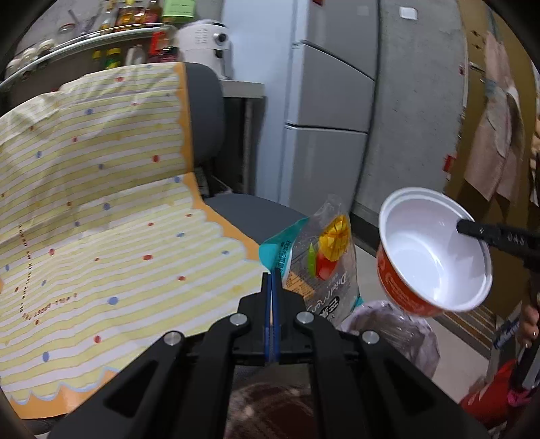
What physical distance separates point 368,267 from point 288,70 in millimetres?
941

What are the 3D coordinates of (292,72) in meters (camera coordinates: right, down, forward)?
(0.066, -0.445, 0.471)

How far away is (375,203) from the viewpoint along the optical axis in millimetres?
1012

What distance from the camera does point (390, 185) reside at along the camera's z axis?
910 mm

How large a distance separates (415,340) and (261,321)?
0.54 m

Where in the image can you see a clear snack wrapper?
[321, 266]

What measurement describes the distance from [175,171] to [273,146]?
1.142ft

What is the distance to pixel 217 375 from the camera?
0.05 m

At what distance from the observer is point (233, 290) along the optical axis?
0.806ft

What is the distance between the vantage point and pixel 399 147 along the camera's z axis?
2.640 ft

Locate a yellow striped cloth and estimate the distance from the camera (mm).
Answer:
[101,209], 315 mm

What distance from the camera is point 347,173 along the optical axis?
85.5cm

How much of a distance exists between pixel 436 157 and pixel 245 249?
93.3 centimetres

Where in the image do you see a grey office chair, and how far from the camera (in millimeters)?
(206, 101), 408 millimeters

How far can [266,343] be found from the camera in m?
0.07

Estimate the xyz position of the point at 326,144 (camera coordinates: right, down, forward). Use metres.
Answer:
(0.197, -0.291, 0.663)

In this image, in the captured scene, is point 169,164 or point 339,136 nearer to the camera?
point 169,164

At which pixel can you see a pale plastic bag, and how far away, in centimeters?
(395, 324), 44.0 centimeters

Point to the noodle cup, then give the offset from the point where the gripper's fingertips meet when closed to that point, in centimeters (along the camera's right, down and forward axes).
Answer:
[431,250], offset (19.5, -0.9, 6.3)

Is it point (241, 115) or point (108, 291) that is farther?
point (241, 115)

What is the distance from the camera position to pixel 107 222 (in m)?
0.33

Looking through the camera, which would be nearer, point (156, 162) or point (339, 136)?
point (156, 162)
